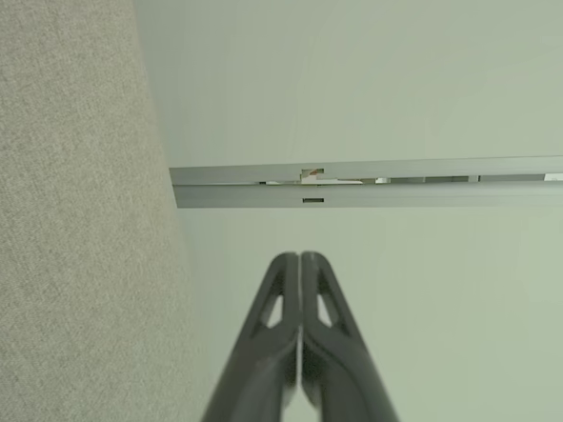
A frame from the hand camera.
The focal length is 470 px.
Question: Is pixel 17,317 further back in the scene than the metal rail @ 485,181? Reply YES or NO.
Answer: NO

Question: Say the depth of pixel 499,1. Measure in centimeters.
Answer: 62.2

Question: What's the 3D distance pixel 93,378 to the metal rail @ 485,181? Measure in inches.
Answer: 26.2

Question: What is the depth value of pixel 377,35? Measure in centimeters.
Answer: 65.0

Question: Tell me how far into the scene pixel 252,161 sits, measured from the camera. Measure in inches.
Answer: 29.4

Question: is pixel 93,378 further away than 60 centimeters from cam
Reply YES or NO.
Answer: NO

